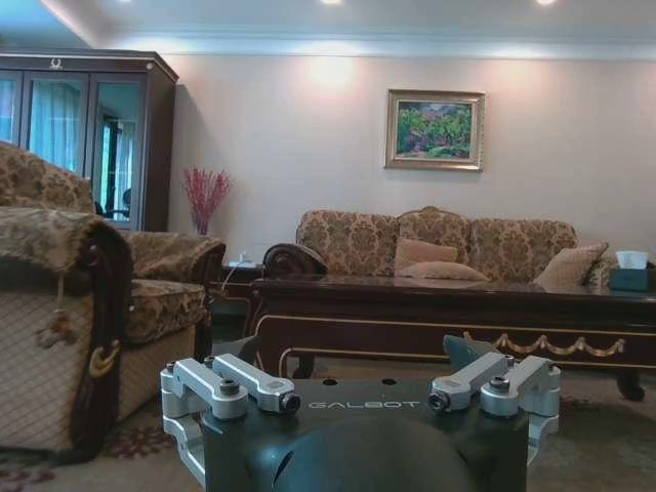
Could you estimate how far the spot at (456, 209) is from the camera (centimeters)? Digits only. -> 332
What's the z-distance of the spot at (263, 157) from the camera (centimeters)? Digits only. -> 342
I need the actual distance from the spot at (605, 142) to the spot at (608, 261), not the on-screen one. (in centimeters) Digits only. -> 146
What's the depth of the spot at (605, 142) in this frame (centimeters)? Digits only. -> 328
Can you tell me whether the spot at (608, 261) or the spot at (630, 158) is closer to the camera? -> spot at (608, 261)
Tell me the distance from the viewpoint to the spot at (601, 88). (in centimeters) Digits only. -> 330
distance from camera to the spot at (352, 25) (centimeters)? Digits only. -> 334
